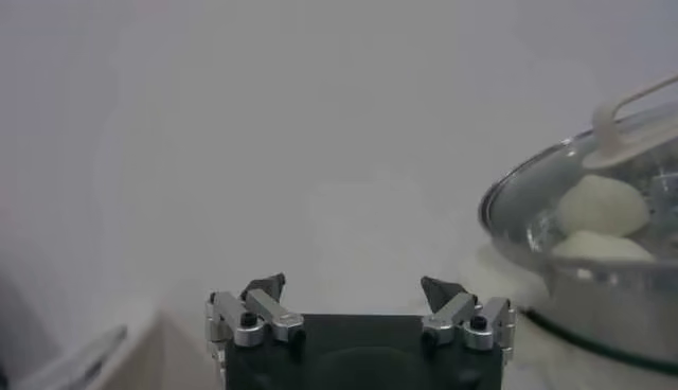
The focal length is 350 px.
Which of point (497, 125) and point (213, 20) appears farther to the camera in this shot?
point (497, 125)

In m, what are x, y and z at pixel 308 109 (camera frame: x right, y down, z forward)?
(-0.050, -0.136, 0.546)

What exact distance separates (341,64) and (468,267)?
1.237 ft

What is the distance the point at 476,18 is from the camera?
529mm

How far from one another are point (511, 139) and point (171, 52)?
0.551 metres

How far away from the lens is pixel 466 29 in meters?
0.532

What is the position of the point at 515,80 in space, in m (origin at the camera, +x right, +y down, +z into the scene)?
(0.278, -0.185, 0.550)

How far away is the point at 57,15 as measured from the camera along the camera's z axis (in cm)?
49.6

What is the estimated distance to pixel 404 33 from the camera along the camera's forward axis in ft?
1.742

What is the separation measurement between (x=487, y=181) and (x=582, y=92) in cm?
20.5

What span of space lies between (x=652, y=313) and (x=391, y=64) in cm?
45.4

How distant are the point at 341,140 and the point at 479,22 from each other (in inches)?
10.90

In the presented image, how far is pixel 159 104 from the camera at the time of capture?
53.0 cm

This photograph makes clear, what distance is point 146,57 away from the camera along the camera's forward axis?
0.518m

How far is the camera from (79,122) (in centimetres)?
52.8

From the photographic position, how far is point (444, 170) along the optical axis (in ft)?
1.889

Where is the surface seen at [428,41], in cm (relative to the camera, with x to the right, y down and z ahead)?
(13.5, -23.8, 53.5)

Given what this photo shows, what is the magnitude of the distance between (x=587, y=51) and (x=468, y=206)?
302mm

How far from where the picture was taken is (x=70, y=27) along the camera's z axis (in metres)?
0.497
